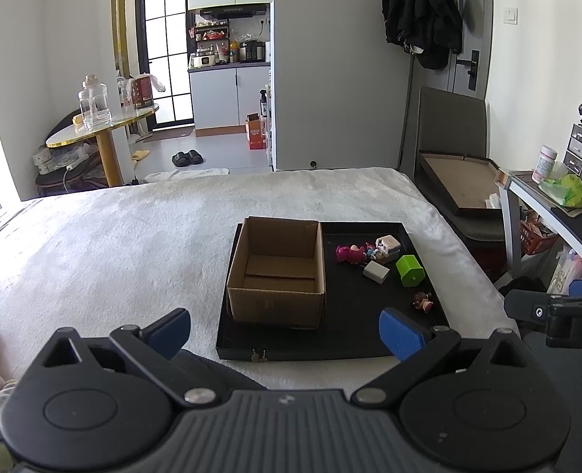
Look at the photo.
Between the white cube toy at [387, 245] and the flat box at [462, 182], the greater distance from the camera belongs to the flat box.
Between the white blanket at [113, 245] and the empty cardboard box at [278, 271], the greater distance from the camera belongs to the white blanket.
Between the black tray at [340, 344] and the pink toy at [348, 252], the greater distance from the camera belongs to the pink toy.
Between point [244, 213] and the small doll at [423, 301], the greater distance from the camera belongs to point [244, 213].
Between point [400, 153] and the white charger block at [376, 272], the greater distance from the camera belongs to point [400, 153].
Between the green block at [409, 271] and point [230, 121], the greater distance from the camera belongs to point [230, 121].
